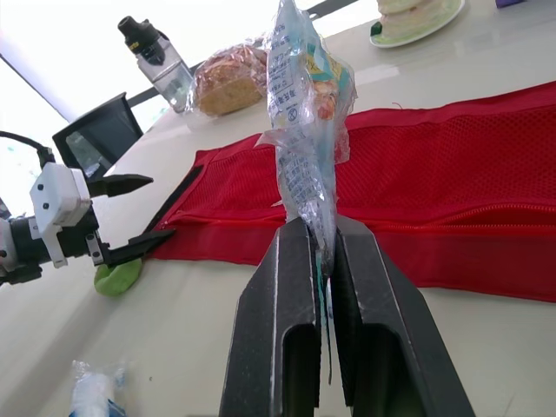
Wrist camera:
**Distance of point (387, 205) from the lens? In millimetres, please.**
Approximately 249 mm.

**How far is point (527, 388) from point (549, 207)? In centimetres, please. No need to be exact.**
Somewhere around 10 cm.

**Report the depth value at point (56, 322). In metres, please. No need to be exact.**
About 0.40 m from the camera.

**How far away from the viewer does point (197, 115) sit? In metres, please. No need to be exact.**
0.68 m, roughly.

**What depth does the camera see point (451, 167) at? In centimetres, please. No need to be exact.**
Roughly 24 cm.

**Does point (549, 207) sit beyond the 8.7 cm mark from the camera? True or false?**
true

